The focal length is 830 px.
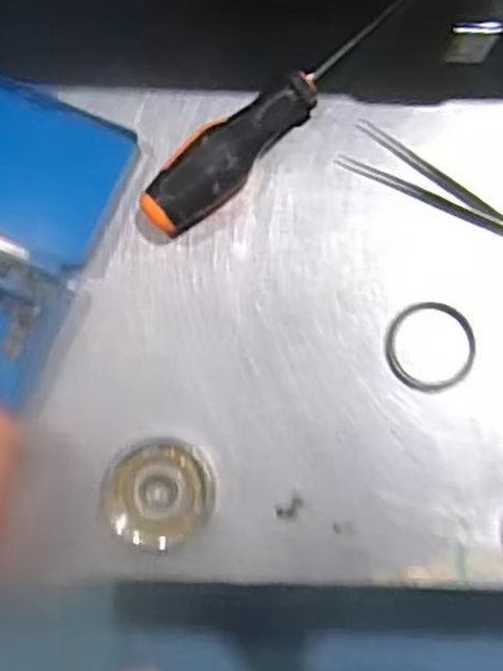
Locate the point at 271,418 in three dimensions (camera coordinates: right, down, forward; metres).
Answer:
(0.009, 0.038, 0.387)

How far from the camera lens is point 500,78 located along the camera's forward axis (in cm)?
39.9

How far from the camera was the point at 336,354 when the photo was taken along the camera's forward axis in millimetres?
388

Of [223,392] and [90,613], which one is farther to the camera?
[90,613]

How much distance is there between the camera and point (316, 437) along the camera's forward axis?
385 millimetres

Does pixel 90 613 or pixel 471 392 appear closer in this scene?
pixel 471 392

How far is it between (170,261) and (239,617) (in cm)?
75.8

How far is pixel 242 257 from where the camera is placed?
0.396 metres

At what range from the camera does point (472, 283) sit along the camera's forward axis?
0.384 metres

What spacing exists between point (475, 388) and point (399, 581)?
0.306ft

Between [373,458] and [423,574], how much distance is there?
0.055 metres

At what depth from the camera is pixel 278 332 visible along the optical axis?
0.390 meters

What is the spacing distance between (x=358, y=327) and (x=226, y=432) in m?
0.079

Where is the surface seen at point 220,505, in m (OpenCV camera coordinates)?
(-0.014, 0.077, 0.385)

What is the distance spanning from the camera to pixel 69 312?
0.393 meters

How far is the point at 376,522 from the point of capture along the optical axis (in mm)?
380

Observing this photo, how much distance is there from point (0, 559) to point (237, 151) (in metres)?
0.214

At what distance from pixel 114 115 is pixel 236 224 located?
0.084 metres

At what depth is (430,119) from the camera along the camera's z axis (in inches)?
15.73

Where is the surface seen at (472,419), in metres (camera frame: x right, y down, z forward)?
(0.101, 0.038, 0.379)

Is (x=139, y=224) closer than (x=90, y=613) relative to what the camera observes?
Yes
